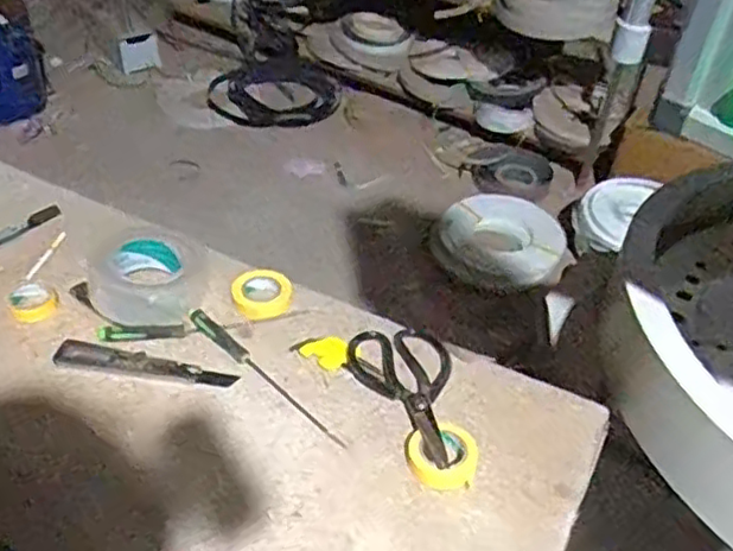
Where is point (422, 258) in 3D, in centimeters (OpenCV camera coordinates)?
(18.5, -5.7, 245.8)

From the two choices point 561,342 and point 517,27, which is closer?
point 561,342

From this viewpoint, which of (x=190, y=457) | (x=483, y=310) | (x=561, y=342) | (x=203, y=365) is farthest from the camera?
(x=483, y=310)

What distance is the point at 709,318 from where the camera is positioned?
85.4 cm

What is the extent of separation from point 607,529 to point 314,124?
1773 millimetres

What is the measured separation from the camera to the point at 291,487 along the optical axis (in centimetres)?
66.3

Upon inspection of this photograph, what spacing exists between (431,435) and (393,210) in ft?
6.500

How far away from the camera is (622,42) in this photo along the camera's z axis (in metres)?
0.566

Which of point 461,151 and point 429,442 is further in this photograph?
point 461,151

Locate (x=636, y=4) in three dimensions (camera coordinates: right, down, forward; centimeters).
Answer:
(19.7, -19.8, 54.5)

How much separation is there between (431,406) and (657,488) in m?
1.150

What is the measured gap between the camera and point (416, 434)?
2.297 ft

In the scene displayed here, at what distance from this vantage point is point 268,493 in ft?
2.148

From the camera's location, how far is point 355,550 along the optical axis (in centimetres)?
62.2

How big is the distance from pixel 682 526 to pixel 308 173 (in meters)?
1.674

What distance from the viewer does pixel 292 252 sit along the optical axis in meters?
2.553

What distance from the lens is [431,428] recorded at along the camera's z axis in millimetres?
700

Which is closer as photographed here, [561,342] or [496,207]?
[561,342]

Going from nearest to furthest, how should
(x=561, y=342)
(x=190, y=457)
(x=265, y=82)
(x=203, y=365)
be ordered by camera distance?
(x=190, y=457), (x=203, y=365), (x=561, y=342), (x=265, y=82)

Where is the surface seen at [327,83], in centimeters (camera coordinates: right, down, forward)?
(-14.9, -74.1, 288.7)

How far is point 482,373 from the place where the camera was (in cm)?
77.7

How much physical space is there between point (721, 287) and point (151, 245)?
2.212ft

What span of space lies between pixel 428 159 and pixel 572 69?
62.7 cm
